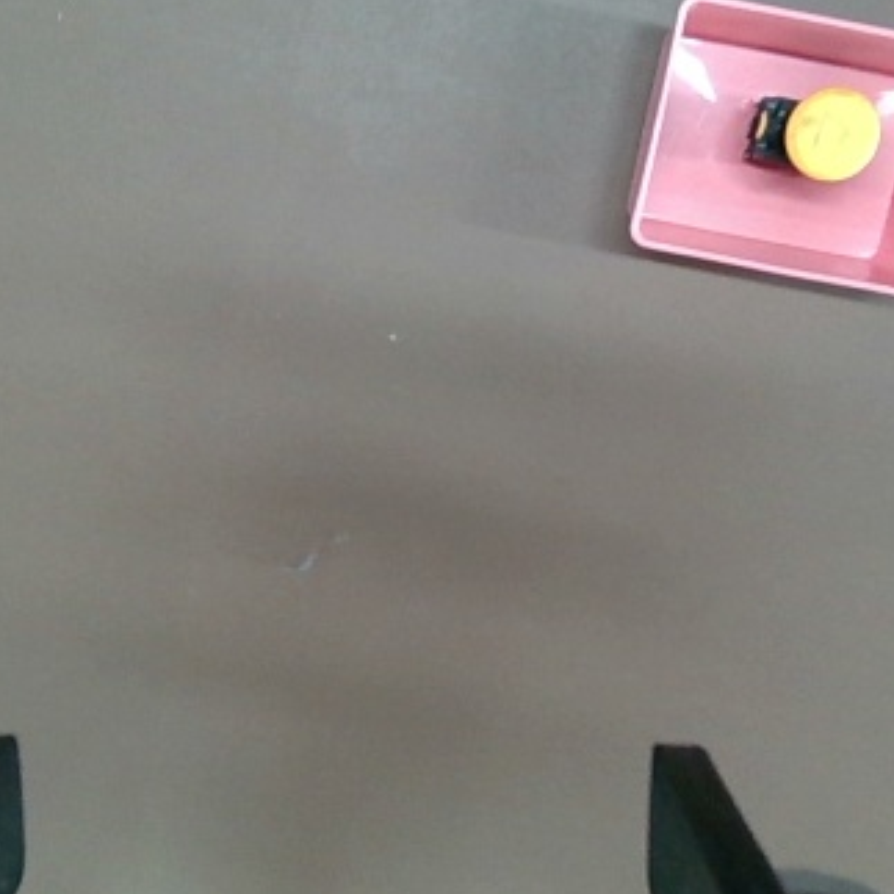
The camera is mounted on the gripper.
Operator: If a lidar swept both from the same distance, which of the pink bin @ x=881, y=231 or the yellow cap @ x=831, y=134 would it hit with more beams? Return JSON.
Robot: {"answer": "the pink bin"}
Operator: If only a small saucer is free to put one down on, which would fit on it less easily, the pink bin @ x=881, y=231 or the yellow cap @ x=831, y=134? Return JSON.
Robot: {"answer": "the pink bin"}
